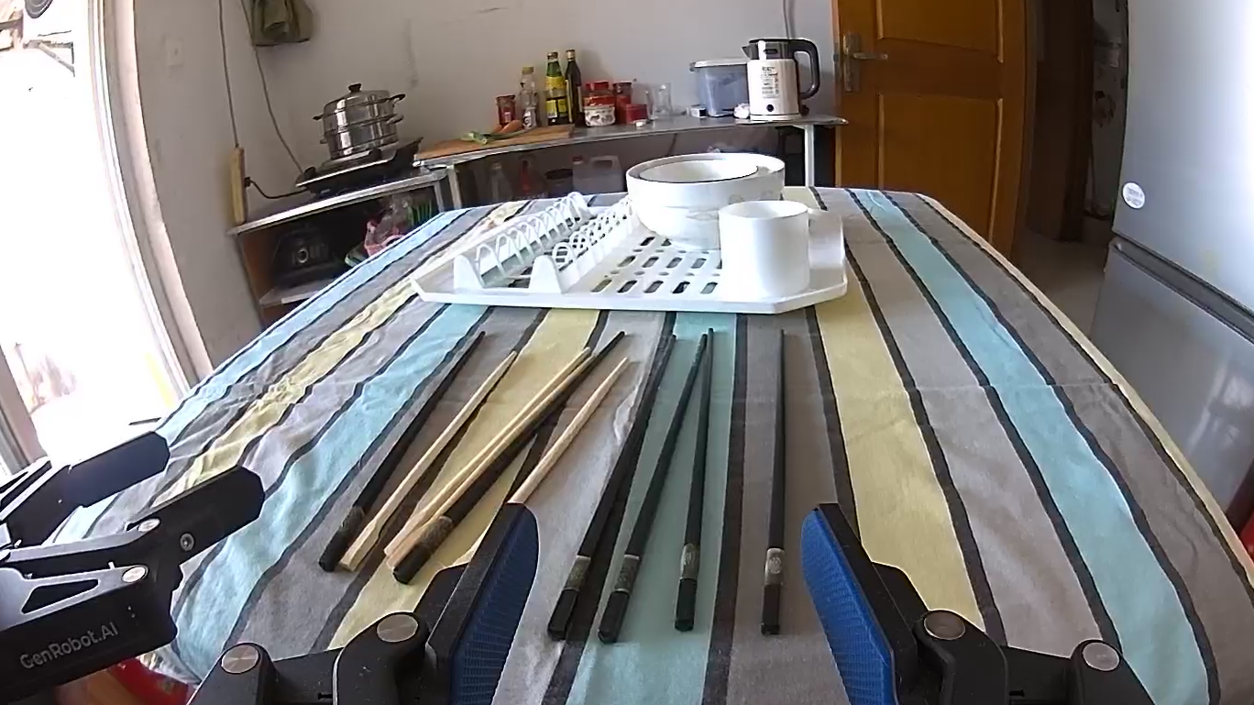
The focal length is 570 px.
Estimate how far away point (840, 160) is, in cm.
159.0
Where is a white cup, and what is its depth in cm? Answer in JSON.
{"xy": [763, 236], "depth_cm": 38.5}
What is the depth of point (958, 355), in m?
0.340
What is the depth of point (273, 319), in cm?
149.4
